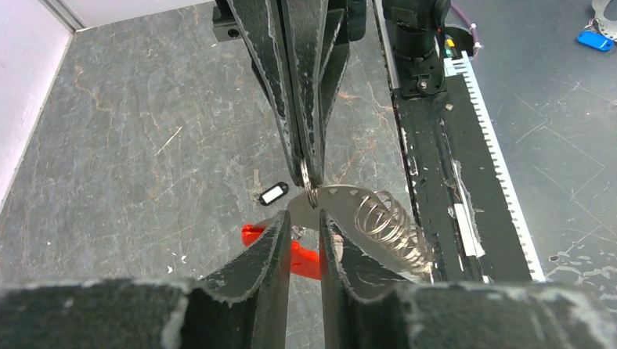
Query: The point at 94,55 is how far from the camera? Report lengths in millimetres. Number only.
Result: 755
Query: need distance the point at 557,24 to the point at 539,206
Report lengths in millimetres. Number only.
Result: 331
Query: How far does the point at 261,52 sit from the point at 355,287? Report lengths in millimetres. Number only.
Result: 91
Query: Measure the point at 543,224 to the point at 94,55, straight line. Report lengths in millimetres. Number only.
Result: 906
Query: Looking at this photo, what's the depth of the point at 543,224? Report lengths in millimetres. Number only.
Result: 415
Query: What is the range offset of the point at 476,16 behind the point at 355,287? Report lengths in millimetres. Number only.
Result: 520
